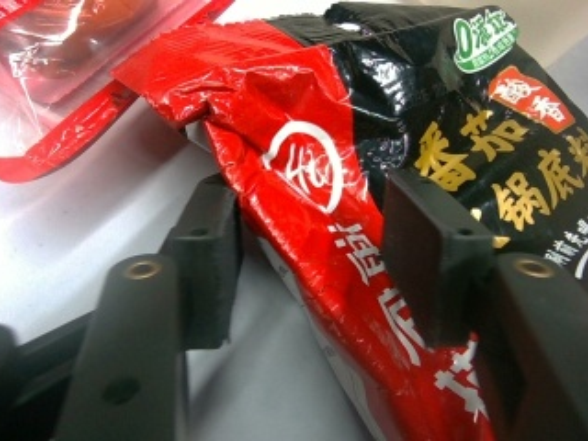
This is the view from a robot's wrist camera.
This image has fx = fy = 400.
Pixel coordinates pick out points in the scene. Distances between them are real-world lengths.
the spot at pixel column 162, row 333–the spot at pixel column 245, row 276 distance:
1.9 in.
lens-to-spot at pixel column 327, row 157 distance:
4.3 in.
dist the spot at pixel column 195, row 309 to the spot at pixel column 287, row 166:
1.7 in.
